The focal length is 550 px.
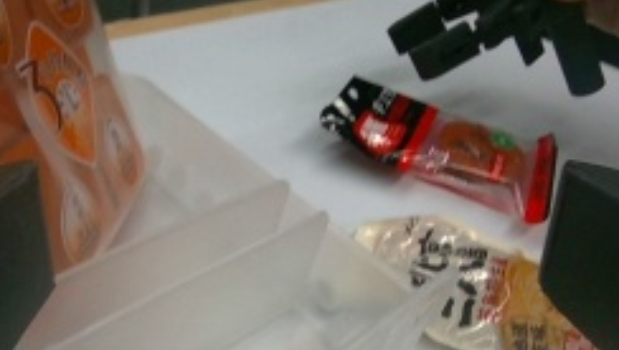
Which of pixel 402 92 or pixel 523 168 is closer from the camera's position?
pixel 523 168

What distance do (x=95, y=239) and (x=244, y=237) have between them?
0.06 meters

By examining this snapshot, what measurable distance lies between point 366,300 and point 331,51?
32.9 cm

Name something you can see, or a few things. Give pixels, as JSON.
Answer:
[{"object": "clear tray", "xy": [232, 318]}]

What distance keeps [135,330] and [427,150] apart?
24.2 cm

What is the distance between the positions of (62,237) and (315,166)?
7.82 inches

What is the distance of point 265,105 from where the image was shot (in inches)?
16.33

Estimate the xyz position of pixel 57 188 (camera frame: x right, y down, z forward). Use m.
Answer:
(-0.091, 0.005, 0.191)

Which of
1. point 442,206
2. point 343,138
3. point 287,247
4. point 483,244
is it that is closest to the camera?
point 287,247

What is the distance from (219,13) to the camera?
583 mm

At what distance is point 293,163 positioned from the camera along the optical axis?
0.36m

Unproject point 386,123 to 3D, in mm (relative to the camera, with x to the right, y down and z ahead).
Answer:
(52, -35, 389)

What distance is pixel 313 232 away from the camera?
0.736 ft

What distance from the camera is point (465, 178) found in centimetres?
35.6

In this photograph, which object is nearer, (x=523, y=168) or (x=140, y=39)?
(x=523, y=168)

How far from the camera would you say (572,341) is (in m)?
0.26

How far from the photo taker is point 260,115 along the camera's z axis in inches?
15.83

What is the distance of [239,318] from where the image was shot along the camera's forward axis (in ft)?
0.73
